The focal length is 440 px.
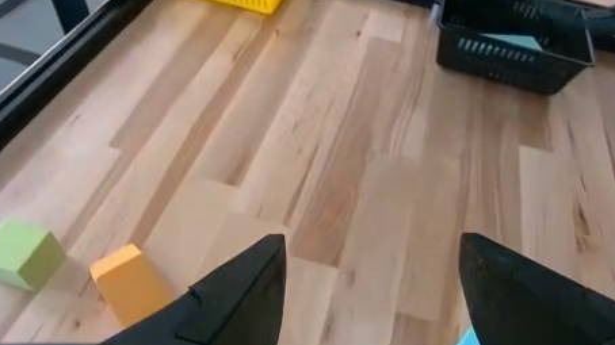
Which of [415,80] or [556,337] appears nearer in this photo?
[556,337]

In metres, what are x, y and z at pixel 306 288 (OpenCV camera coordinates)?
(0.000, 0.078, 0.292)

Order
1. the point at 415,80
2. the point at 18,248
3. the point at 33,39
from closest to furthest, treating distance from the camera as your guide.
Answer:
the point at 18,248 → the point at 415,80 → the point at 33,39

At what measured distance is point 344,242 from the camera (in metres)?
0.317

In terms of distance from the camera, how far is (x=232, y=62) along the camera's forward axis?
1.433ft

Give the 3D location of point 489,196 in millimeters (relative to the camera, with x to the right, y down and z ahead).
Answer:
(151, 20, 352)

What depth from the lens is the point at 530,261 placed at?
8.4 centimetres

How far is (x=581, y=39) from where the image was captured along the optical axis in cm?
43.4

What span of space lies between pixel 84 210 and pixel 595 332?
32.8 cm

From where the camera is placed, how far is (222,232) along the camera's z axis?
0.316m

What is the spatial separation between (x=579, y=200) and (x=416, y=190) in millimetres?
143

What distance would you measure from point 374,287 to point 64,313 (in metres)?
0.194

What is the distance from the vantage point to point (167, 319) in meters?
0.065

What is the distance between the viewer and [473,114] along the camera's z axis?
41.4cm

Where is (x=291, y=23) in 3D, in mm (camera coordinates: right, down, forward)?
(-16, -164, 487)

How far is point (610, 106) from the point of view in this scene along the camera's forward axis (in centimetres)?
44.0

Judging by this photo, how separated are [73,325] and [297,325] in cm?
13.3

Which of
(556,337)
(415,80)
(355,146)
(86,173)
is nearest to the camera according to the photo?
(556,337)

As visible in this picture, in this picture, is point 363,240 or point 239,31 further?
point 239,31

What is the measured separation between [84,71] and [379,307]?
33.5cm

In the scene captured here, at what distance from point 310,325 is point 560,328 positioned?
0.228 meters

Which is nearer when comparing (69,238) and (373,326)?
(373,326)

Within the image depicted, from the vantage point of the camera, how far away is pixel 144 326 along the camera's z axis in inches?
2.53
